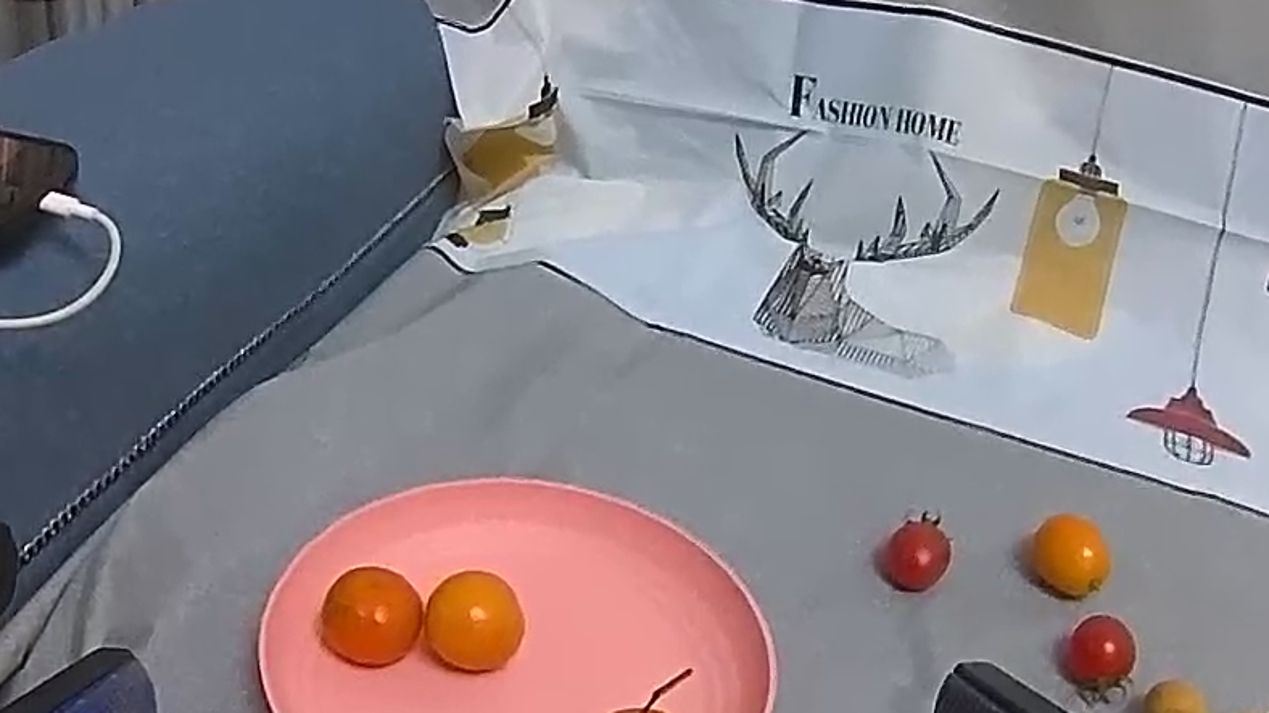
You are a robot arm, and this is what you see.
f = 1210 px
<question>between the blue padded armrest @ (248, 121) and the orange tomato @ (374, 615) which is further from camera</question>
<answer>the blue padded armrest</answer>
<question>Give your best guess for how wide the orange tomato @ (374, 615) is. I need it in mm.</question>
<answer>approx. 41 mm</answer>
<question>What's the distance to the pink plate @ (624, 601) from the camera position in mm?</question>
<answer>approx. 504 mm</answer>
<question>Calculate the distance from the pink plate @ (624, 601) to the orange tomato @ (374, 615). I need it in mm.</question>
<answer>approx. 110 mm</answer>
